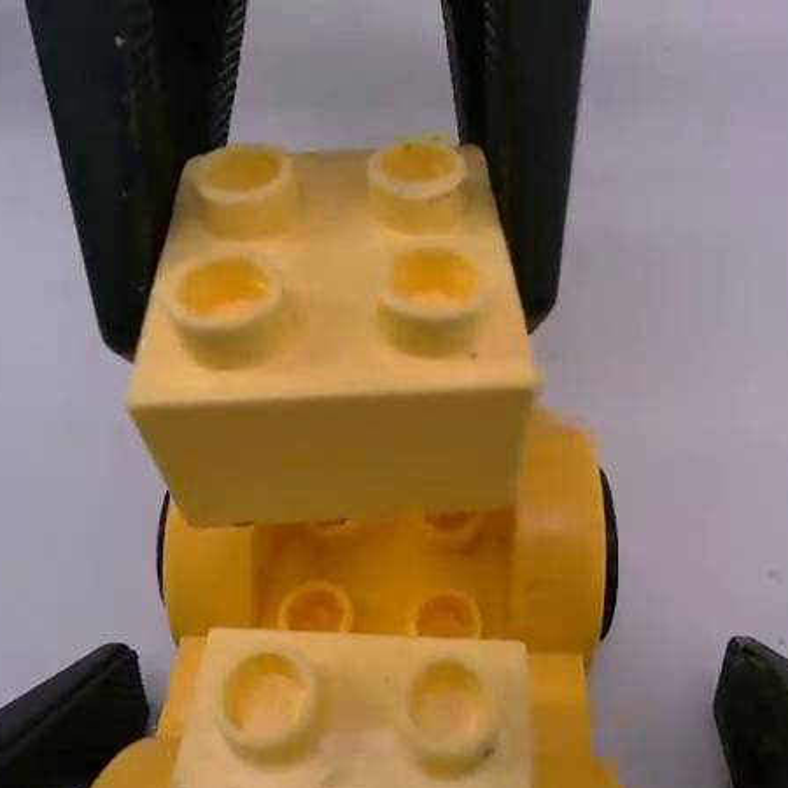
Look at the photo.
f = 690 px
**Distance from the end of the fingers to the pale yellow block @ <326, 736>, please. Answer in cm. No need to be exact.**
Approximately 4cm.

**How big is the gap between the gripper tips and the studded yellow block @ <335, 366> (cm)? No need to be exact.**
Approximately 6cm.

